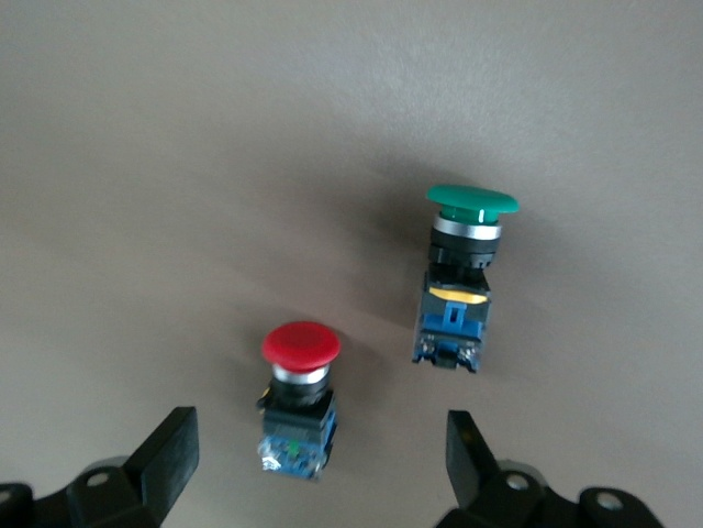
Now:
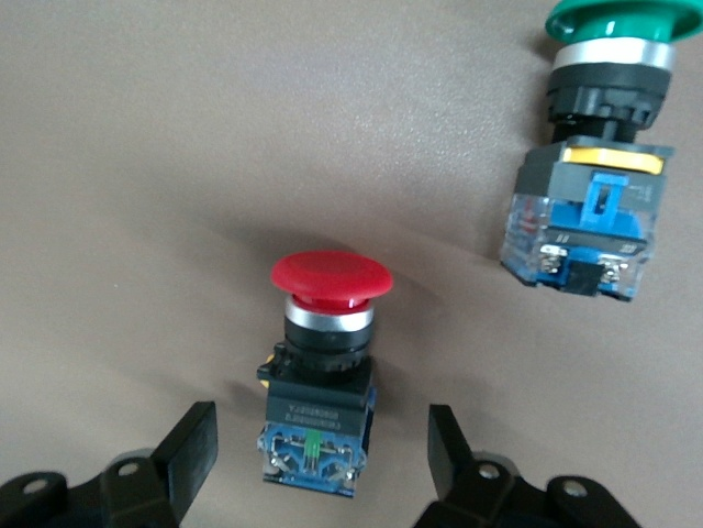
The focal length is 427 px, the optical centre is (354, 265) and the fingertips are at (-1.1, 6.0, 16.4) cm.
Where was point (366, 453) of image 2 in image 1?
[328, 453]
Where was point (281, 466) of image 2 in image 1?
[273, 462]
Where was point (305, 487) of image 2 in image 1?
[289, 475]
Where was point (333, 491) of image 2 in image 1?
[306, 478]
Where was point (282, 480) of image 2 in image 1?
[274, 470]
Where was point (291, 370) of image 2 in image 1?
[277, 403]
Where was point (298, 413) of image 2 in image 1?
[283, 430]
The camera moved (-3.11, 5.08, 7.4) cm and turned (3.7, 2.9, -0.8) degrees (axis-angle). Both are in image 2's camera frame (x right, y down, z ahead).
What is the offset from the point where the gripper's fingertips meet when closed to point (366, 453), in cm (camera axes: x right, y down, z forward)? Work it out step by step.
Same point in image 1: (328, 453)
Lens distortion: small
Without the rotation = (328, 453) rotated by (-3.7, -2.9, 0.8) degrees = (302, 487)
Shift in x = 302 - 366 = -64 px
Pixels from centre = 302 - 354 = -52 px
Depth = (focal length * move right - pixels from centre * move ahead) / shift = (427 * (-3.11) - (-52) * 7.4) / (-64) = (-1327.97 - (-384.8)) / (-64) = -943.17 / (-64) = 14.7 cm
Right of the camera = (x - centre x) * depth / focal length = (366 - 354) * 14.7 / 427 = 0.4 cm
Down from the camera = (y - centre y) * depth / focal length = (453 - 265) * 14.7 / 427 = 6.5 cm
From the fingertips = (right, down, depth) - fingertips = (0.4, 6.5, 14.7) - (-1.1, 6.0, 16.4) = (1.5, 0.5, -1.7) cm
Would closing now pinch that exact spot? yes
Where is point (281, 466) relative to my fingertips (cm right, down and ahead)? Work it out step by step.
Same point in image 1: (273, 462)
Lens distortion: small
Without the rotation = (273, 462) rotated by (-3.7, -2.9, 0.8) degrees = (244, 498)
Shift in x = 244 - 281 = -37 px
Pixels from centre = 244 - 354 = -110 px
Depth = (focal length * move right - pixels from centre * move ahead) / shift = (427 * (-3.11) - (-110) * 7.4) / (-37) = (-1327.97 - (-814)) / (-37) = -513.97 / (-37) = 13.9 cm
Right of the camera = (x - centre x) * depth / focal length = (281 - 354) * 13.9 / 427 = -2.4 cm
Down from the camera = (y - centre y) * depth / focal length = (466 - 265) * 13.9 / 427 = 6.5 cm
From the fingertips = (right, down, depth) - fingertips = (-2.4, 6.5, 13.9) - (-1.1, 6.0, 16.4) = (-1.3, 0.5, -2.5) cm
Would closing now pinch that exact spot? maybe
